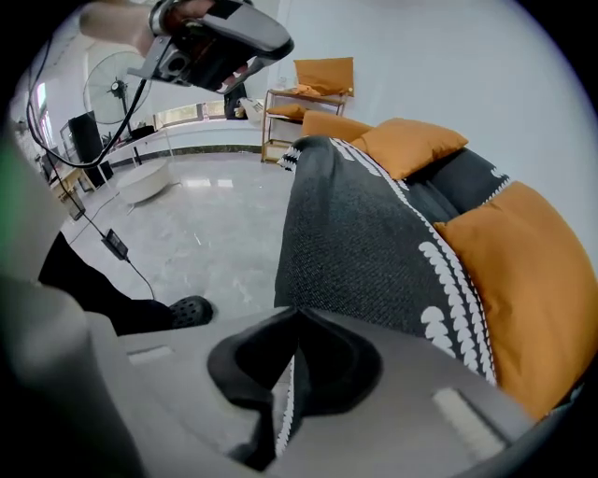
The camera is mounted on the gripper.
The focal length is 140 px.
What depth does the camera see the point at <371, 210> at? [m] Answer in a sentence.
In camera coordinates, the point at <371, 210> has a depth of 0.267 meters.
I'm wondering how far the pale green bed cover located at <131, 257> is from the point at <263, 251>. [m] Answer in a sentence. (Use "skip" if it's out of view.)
skip
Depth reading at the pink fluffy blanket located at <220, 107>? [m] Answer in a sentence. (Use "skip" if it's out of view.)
skip
Which one is less deep in the scene, the point at <243, 151> or the point at <329, 260>? Answer in a sentence.
In the comparison between the point at <243, 151> and the point at <329, 260>, the closer to the camera is the point at <329, 260>.
Determine whether the blanket located at <364, 233> is located at a distance greater than 0.4 meters from the camera. Return a boolean. (Use "skip" if it's out of view.)
False
